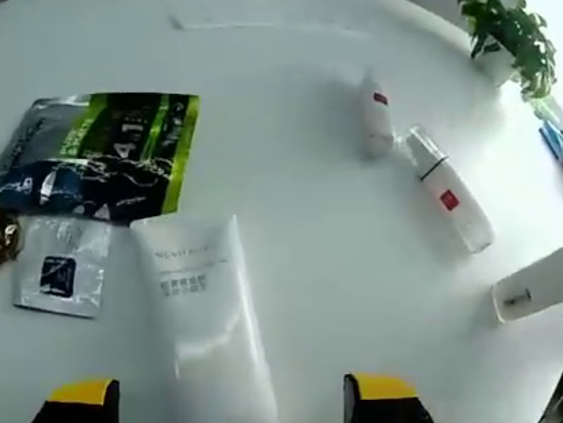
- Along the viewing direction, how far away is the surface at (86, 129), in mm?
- 175 millimetres
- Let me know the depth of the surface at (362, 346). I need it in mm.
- 155 millimetres
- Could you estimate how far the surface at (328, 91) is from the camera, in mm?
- 272 millimetres
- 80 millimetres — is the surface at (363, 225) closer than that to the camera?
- no
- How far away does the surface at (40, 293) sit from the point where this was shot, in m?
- 0.115 metres
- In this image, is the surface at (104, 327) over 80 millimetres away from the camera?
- yes
